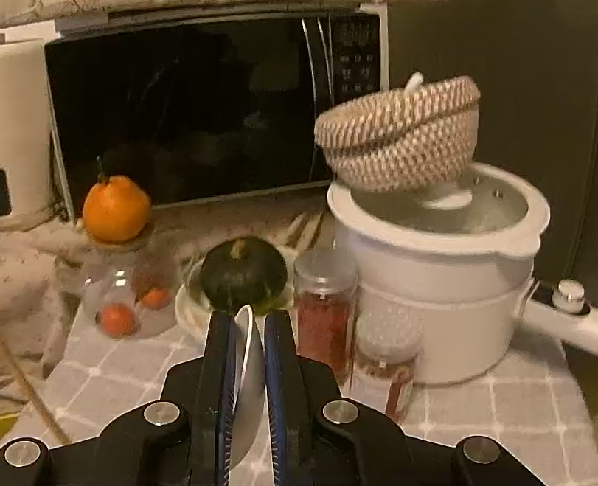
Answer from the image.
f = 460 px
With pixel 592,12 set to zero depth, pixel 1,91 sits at 99 mm.
